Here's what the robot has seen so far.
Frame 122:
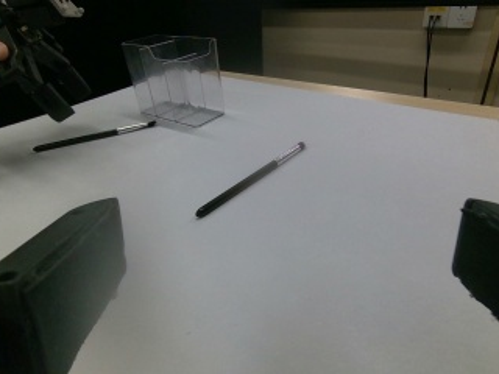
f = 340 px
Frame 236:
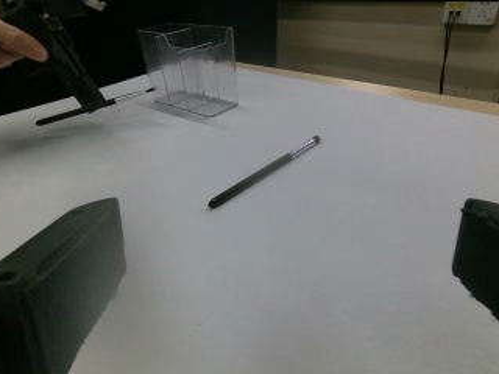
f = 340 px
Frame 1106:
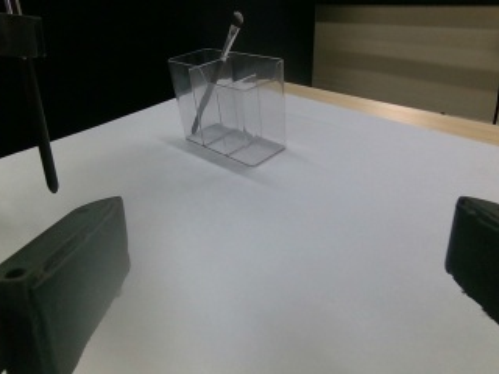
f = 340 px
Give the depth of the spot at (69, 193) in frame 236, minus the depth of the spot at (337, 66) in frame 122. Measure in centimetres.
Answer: -127 cm.
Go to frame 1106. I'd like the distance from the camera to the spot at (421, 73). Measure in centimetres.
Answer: 138 cm.
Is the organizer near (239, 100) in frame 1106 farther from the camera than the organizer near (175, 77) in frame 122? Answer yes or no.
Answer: No.
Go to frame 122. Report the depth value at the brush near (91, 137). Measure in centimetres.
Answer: 44 cm.
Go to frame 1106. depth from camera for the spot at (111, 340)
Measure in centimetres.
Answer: 21 cm.
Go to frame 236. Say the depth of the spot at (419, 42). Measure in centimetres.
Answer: 135 cm.
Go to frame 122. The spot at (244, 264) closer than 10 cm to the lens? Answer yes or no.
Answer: No.
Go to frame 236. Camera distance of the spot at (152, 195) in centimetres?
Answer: 30 cm.
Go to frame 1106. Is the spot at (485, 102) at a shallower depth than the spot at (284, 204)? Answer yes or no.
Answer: No.
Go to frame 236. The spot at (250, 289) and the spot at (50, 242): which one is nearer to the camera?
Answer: The spot at (50, 242).
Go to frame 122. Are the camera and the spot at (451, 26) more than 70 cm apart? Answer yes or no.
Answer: Yes.
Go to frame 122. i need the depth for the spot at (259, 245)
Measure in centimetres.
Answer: 25 cm.
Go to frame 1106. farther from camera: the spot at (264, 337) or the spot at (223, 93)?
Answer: The spot at (223, 93).
